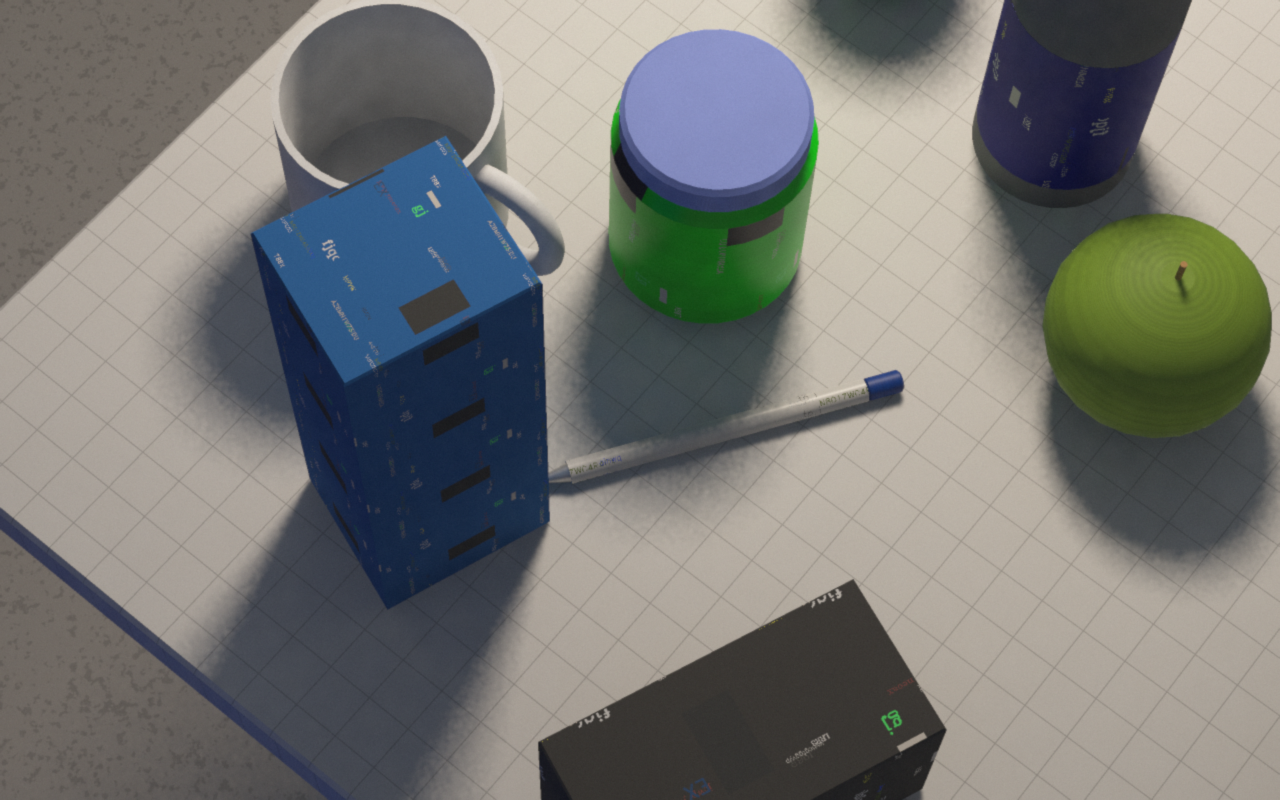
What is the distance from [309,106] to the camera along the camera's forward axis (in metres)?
1.007

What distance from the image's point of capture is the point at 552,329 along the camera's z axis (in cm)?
101.6

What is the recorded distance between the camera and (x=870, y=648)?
34.96 inches

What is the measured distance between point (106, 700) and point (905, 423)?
0.972 metres

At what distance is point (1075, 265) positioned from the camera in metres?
0.964

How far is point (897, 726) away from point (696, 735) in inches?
2.67

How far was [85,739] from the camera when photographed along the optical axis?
5.949ft

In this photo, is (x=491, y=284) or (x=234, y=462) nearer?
(x=491, y=284)

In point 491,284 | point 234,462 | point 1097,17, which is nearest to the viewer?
point 491,284

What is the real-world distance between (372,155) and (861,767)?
0.333 meters

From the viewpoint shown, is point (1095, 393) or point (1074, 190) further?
point (1074, 190)

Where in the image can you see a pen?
(728, 428)

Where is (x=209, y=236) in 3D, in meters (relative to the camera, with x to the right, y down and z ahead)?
(-0.170, -0.065, 1.030)

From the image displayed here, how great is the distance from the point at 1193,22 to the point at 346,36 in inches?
13.92

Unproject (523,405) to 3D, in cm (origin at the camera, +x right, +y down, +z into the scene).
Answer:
(-3.9, 0.2, 87.6)

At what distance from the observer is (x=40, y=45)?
2.050m

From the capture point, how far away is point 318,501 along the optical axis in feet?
3.227

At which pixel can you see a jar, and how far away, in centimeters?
(711, 175), 92.8 centimeters

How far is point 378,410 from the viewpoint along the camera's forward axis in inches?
32.14
